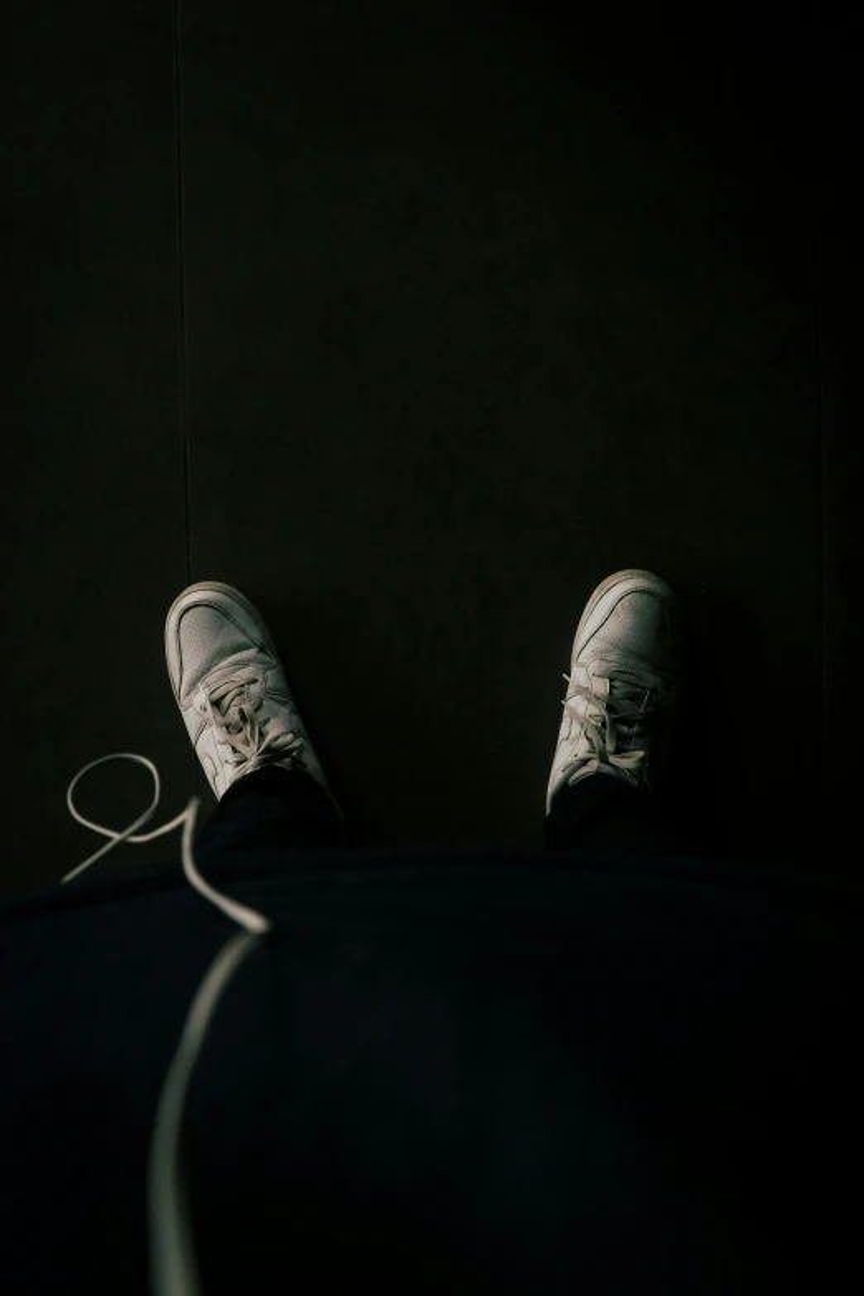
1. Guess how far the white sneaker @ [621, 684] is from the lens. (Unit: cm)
106.2
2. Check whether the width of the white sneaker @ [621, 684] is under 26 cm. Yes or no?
yes
